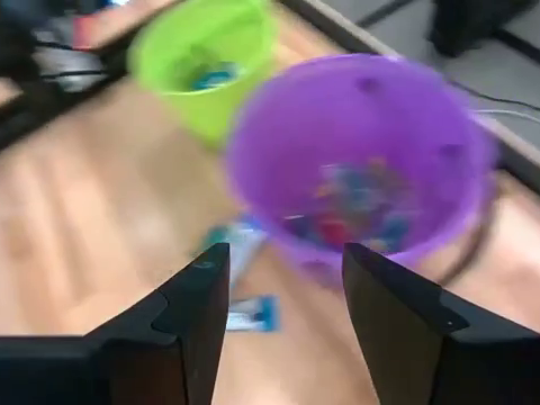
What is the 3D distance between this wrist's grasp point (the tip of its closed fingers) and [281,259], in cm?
25.7

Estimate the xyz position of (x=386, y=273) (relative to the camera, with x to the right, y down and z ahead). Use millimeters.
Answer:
(27, 16, 85)

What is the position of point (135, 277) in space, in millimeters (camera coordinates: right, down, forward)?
(-142, 79, 382)

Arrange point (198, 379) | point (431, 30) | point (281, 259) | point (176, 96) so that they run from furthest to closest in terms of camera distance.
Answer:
point (431, 30) → point (281, 259) → point (176, 96) → point (198, 379)

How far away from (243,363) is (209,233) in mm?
134

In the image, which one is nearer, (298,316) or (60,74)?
(298,316)

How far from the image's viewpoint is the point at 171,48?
1.364 feet

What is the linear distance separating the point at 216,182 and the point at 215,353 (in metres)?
0.34

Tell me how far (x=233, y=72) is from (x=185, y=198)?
170 millimetres

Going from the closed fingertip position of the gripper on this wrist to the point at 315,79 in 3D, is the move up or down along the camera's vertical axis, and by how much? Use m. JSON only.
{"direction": "up", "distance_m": 0.121}

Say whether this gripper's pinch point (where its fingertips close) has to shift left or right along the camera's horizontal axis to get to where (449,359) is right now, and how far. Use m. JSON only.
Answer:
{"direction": "right", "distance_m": 0.022}

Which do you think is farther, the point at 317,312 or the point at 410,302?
the point at 317,312

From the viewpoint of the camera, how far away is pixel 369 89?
31.1 centimetres

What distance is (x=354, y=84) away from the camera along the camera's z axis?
31.2 centimetres

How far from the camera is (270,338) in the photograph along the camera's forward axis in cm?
33.1

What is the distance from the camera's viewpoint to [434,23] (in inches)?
57.61

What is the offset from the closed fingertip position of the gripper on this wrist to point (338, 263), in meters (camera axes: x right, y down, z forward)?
(0.033, 0.019, 0.110)

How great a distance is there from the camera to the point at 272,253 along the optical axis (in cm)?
36.9

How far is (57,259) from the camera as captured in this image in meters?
0.41

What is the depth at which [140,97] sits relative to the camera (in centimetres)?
51.2

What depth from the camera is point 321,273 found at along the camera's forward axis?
34.7 cm

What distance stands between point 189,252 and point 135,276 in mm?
62

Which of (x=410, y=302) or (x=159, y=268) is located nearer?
(x=410, y=302)

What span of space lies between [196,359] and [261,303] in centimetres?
28.1

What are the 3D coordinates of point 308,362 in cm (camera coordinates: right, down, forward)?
(3.3, 13.8, 31.7)

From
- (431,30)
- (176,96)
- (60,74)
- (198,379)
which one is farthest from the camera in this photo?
(431,30)

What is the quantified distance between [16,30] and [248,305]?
415 millimetres
